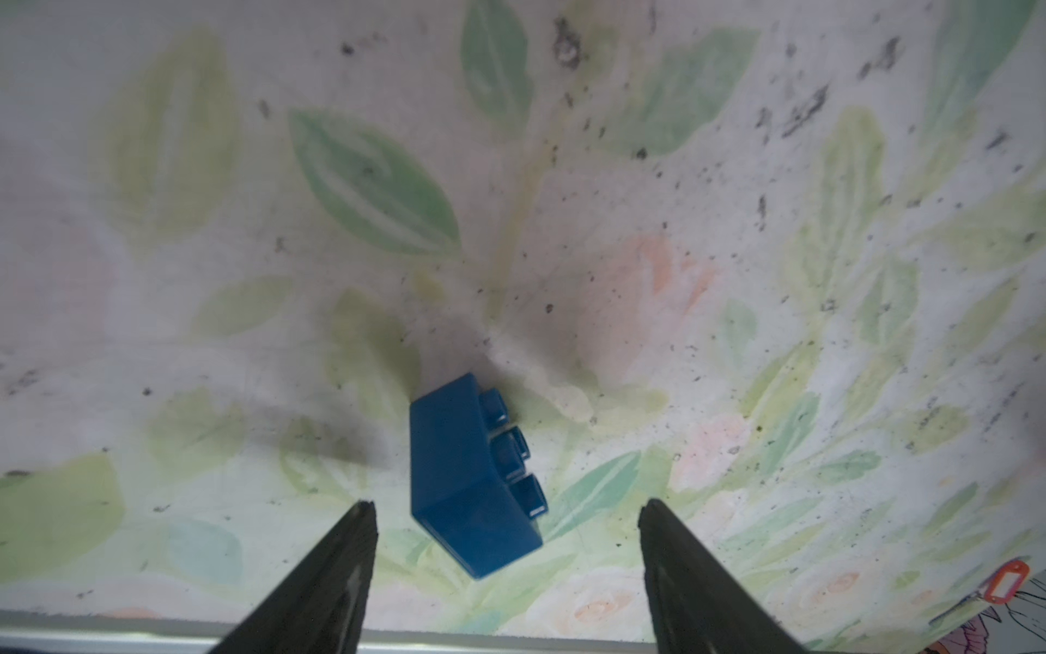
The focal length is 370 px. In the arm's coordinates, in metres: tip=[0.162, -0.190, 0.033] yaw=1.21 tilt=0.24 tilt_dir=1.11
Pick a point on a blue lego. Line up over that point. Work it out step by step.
Blue lego: at (477, 500)
Going straight down, the gripper lands at: (507, 527)
Error right in the image ≈ -0.008 m
Error up in the image ≈ 0.021 m
Image right, in the arm's axes = (cos(yaw), sin(yaw)) = (cos(1.21), sin(1.21)) = (0.353, 0.936)
Image up, in the arm's axes = (-sin(yaw), cos(yaw)) = (-0.936, 0.353)
Move = error right × image right + error up × image up = -0.008 × (0.353, 0.936) + 0.021 × (-0.936, 0.353) = (-0.022, 0.000) m
Goal = tip + move = (0.162, -0.190) + (-0.022, 0.000) = (0.140, -0.190) m
Length of the move = √((-0.022)² + 0.000²) = 0.022 m
Already lined up (within 0.02 m)? 0.022 ≥ 0.02, so no
